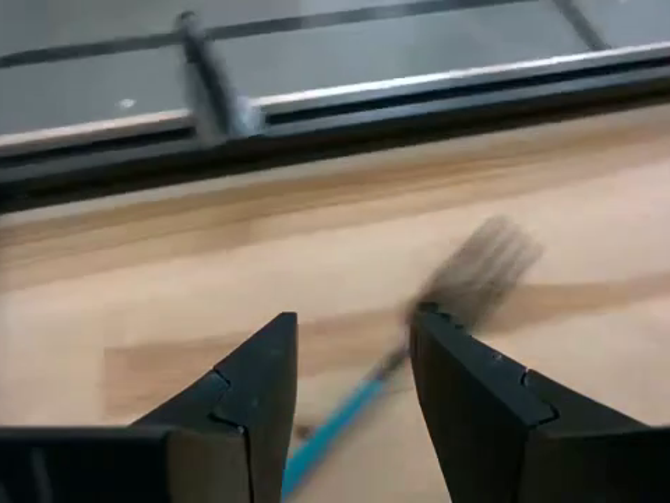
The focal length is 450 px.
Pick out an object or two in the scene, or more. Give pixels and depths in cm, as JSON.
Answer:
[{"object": "fork", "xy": [479, 277], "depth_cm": 18.3}]

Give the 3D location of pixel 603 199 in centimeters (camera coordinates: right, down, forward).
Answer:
(12.0, -2.3, 20.6)

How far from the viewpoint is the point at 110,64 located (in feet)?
4.22

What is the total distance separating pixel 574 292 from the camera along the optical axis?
0.18 meters

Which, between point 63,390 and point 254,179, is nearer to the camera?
point 63,390

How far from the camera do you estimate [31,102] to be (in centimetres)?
120.0

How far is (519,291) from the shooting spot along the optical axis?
0.18 m

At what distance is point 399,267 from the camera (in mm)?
182

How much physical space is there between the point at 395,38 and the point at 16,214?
128.7 centimetres

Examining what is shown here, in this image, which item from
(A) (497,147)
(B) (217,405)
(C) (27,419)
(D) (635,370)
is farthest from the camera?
(A) (497,147)

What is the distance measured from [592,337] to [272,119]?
15.7 cm

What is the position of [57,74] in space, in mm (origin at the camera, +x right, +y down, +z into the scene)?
(-794, -506, 1259)

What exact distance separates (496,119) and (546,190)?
0.04 m

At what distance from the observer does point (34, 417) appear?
0.14 meters

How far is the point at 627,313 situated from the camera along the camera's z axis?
179 mm

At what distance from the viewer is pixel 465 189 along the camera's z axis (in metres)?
0.20

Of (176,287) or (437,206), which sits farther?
(437,206)

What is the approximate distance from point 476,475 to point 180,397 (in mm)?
48
